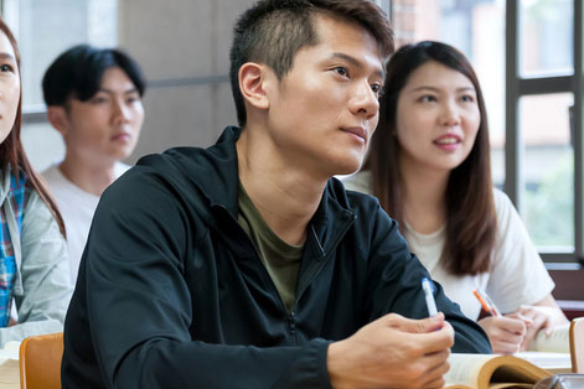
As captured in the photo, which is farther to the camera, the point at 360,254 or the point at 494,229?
the point at 494,229

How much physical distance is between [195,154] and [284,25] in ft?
0.96

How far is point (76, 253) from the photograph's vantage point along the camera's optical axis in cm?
408

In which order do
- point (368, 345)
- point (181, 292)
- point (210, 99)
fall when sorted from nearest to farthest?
point (368, 345), point (181, 292), point (210, 99)

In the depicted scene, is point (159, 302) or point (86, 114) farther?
point (86, 114)

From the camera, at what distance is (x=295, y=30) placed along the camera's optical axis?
2.04m

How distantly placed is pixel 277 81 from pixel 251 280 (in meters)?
0.38

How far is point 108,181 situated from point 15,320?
1.66 m

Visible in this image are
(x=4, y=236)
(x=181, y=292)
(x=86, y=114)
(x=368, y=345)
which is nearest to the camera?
(x=368, y=345)

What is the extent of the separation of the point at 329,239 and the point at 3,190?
3.79 feet

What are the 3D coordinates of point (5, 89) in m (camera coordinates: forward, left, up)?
(2.81, 0.74, 0.27)

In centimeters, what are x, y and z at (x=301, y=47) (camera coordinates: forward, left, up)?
(202, -2, 27)

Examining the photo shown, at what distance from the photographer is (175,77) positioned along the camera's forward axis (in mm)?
5641

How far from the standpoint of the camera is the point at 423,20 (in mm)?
5290

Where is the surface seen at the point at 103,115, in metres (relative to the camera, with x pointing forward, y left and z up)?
(4.50, 0.77, 0.32)

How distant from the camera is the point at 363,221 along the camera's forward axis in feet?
7.07

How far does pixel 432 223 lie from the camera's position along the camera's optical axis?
3.45m

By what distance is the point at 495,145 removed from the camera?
5.07 meters

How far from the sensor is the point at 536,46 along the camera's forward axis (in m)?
4.97

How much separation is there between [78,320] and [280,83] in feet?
1.86

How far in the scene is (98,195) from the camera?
14.2 ft

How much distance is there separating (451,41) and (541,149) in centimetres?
67

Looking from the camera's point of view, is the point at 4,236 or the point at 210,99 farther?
the point at 210,99
